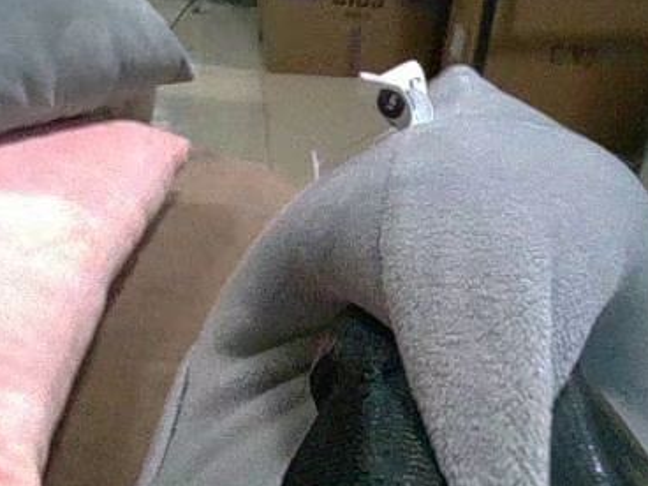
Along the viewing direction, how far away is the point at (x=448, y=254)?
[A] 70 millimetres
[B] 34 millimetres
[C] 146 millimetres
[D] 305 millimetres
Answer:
[A]
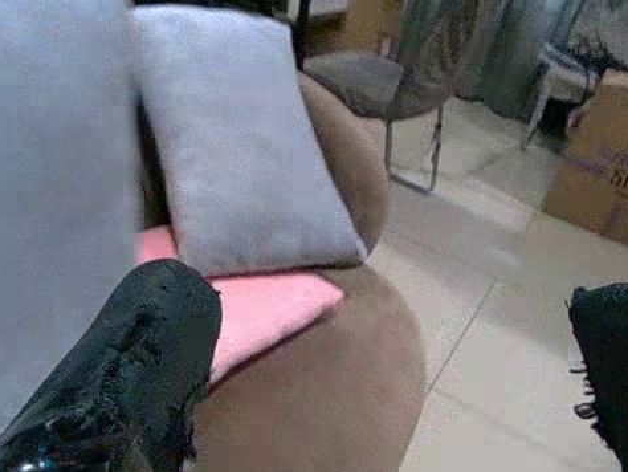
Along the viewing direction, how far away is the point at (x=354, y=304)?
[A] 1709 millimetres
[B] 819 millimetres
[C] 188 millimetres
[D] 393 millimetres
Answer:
[B]
